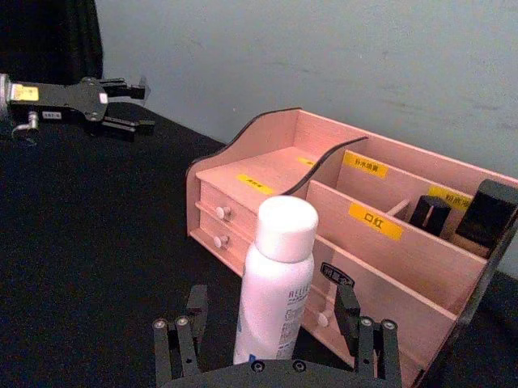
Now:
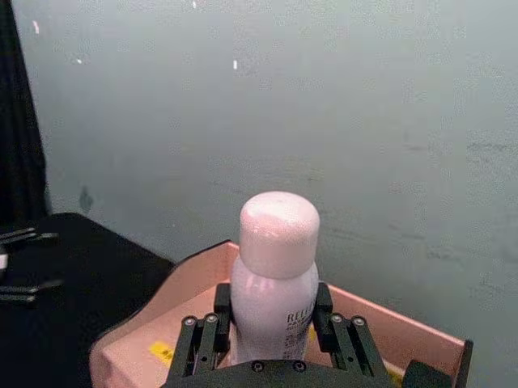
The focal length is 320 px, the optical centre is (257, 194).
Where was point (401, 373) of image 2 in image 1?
[470, 199]
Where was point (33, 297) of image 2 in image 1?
[132, 129]
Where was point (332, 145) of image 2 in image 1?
[419, 13]
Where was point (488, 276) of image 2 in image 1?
out of view
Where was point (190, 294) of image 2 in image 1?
[263, 150]
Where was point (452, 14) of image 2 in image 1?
out of view
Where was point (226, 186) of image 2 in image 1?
[295, 65]
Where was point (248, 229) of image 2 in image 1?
moved
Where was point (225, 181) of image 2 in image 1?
[294, 59]
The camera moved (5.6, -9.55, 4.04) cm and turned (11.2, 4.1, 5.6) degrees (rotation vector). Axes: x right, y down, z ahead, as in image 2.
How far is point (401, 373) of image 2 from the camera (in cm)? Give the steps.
Match in image 1: (470, 199)
Lens distortion: small
Without the rotation = (470, 199) rotated by (-11.2, -4.1, -5.6) degrees = (444, 241)
Shift in y = 241 - 373 = -132 px
Pixels from centre = 241 - 194 = 47 px
Depth = (focal length * move down - pixels from centre * move ahead) / shift = (320 * (-9.55) - 47 * 4.04) / (-132) = (-3056 - 189.88) / (-132) = -3245.88 / (-132) = 24.6 cm
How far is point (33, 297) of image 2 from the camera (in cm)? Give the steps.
Match in image 1: (132, 129)
Lens distortion: small
Without the rotation = (132, 129) rotated by (-11.2, -4.1, -5.6) degrees = (104, 205)
Shift in y = 205 - 297 = -92 px
Pixels from centre = 205 - 194 = 11 px
Depth = (focal length * move down - pixels from centre * move ahead) / shift = (320 * (-9.55) - 11 * 4.04) / (-92) = (-3056 - 44.44) / (-92) = -3100.44 / (-92) = 33.7 cm
